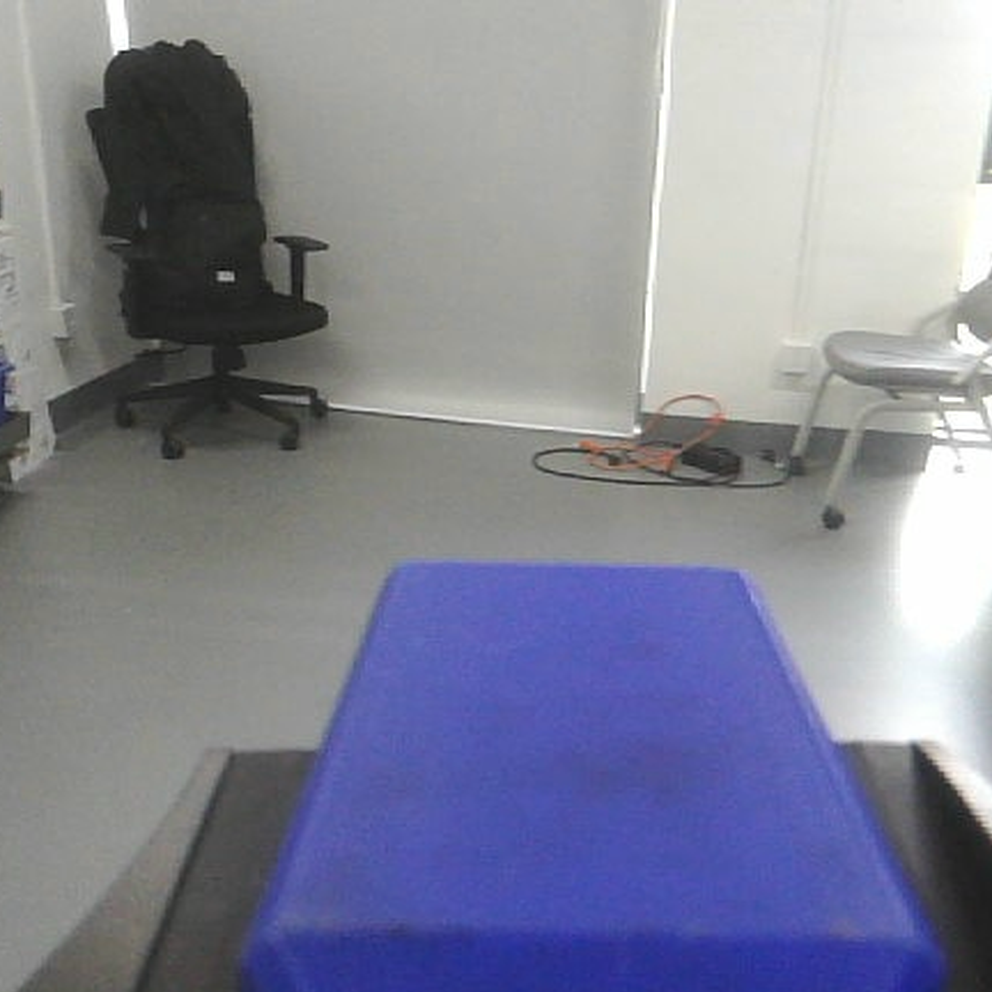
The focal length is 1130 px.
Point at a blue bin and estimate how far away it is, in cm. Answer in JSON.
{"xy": [589, 871], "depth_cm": 7.3}
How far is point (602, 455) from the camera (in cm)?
327.7
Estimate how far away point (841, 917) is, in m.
0.068
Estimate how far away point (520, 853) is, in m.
0.074
